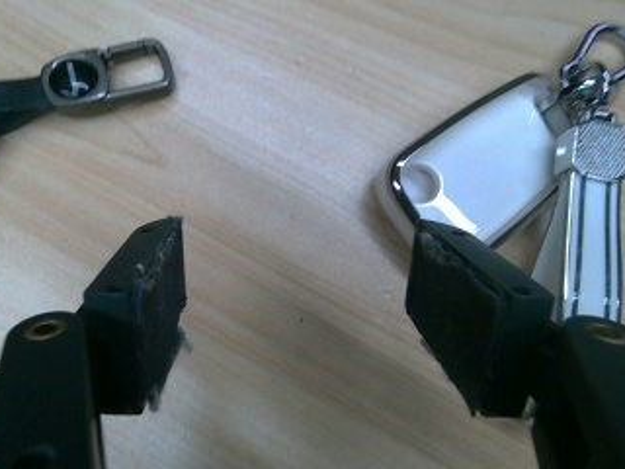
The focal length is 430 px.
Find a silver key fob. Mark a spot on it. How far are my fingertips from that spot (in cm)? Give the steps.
Where the fingertips would meet: at (296, 259), depth ≈ 11.2 cm
Silver key fob: at (469, 180), depth ≈ 13.0 cm
Ahead = object depth - fingertip depth = 13.0 - 11.2 = 1.8 cm
Right of the fingertips ≈ 5.4 cm
Down from the fingertips ≈ -2.3 cm
Straight-line distance = sqrt(ahead^2 + right^2 + down^2) = sqrt(1.8^2 + 5.4^2 + (-2.3)^2) = 6.1 cm
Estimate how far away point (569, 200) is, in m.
0.120
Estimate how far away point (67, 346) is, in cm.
6.2
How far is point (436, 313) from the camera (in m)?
0.088
